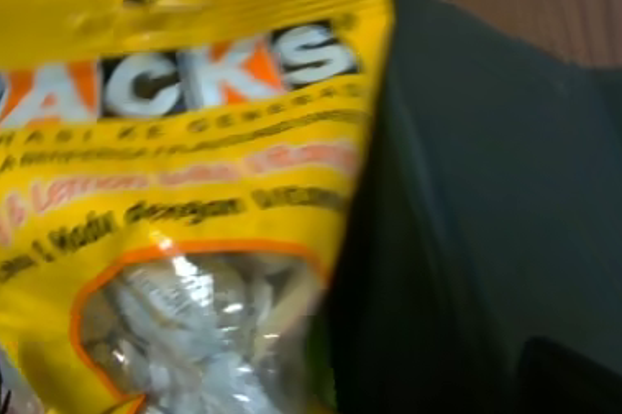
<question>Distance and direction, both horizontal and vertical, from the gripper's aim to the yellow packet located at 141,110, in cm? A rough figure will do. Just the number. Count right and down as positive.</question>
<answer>(-2, -4)</answer>
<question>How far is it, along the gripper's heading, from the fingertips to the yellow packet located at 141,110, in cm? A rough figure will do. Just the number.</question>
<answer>3</answer>
